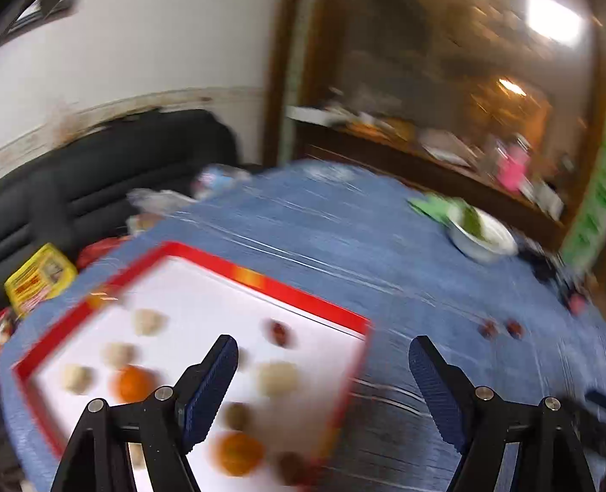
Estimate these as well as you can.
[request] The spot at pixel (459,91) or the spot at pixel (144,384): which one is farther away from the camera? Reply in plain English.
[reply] It would be the spot at pixel (459,91).
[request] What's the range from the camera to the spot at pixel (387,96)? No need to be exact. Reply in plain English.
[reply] That's 98 cm.
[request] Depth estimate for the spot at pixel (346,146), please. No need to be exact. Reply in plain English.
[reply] Approximately 99 cm.
